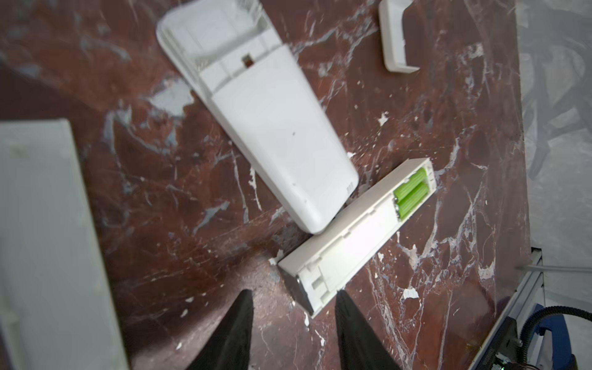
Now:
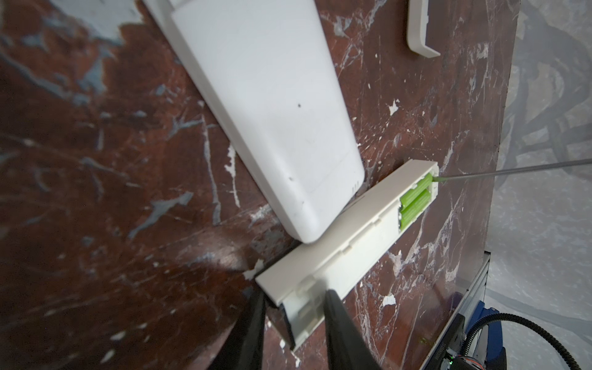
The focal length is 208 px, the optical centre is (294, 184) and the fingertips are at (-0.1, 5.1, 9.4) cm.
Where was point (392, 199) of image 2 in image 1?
[385, 193]
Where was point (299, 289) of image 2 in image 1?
[310, 264]
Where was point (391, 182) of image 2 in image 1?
[386, 180]
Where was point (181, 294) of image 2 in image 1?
[226, 273]
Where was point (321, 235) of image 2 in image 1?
[325, 226]
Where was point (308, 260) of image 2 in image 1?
[316, 245]
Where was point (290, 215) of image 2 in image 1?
[298, 212]
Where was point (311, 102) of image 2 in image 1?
[301, 129]
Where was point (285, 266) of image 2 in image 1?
[299, 252]
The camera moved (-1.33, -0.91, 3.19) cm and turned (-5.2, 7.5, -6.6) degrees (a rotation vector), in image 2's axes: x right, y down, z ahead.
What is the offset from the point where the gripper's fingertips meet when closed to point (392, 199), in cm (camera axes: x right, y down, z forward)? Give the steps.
Match in image 1: (385, 193)
Lens distortion: small
Corrected for the turn = (385, 193) rotated by (5.2, -7.5, 6.6) degrees = (354, 183)
Parallax in x = 354 - 392 = -38 px
Pixels from centre = 354 - 294 = 60 px
Depth = (focal length * move right - pixels from centre * move ahead) / parallax = (208 * (-1.33) - 60 * 3.19) / (-38) = (-276.64 - 191.4) / (-38) = -468.04 / (-38) = 12.3 cm
Right of the camera = (x - centre x) * depth / focal length = (392 - 294) * 12.3 / 208 = 5.8 cm
Down from the camera = (y - centre y) * depth / focal length = (199 - 184) * 12.3 / 208 = 0.9 cm
Offset = (right, down, depth) - fingertips = (5.8, 0.9, 12.3) - (-0.1, 5.1, 9.4) = (5.9, -4.2, 2.9) cm
Between the fingers? no
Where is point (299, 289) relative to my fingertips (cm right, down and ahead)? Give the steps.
Match in image 1: (310, 264)
Lens distortion: small
Corrected for the turn = (310, 264) rotated by (5.2, -7.5, 6.6) degrees = (275, 243)
Parallax in y = 243 - 289 = -46 px
Pixels from centre = 243 - 184 = 59 px
Depth = (focal length * move down - pixels from centre * move ahead) / parallax = (208 * (-0.91) - 59 * 3.19) / (-46) = (-189.28 - 188.21) / (-46) = -377.49 / (-46) = 8.2 cm
Right of the camera ~ 0.2 cm
Down from the camera ~ 3.9 cm
Offset = (right, down, depth) - fingertips = (0.2, 3.9, 8.2) - (-0.1, 5.1, 9.4) = (0.3, -1.2, -1.2) cm
Between the fingers? maybe
